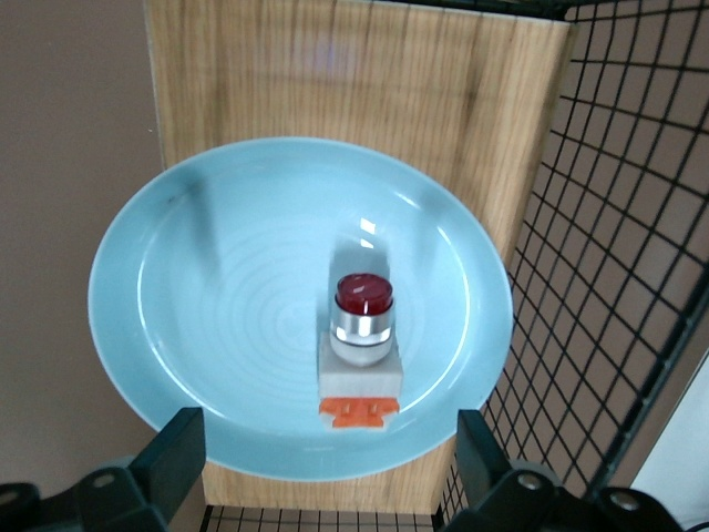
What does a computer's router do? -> Directs data between networks
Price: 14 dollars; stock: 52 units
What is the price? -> The price is 14 dollars.
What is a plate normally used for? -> Serving food
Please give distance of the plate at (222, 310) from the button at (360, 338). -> 2.9 inches.
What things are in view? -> Blue plate, red button device, wooden board, black wire mesh, gripper fingers
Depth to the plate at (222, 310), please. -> 8.1 inches.
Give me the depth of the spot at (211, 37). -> 5.9 inches.
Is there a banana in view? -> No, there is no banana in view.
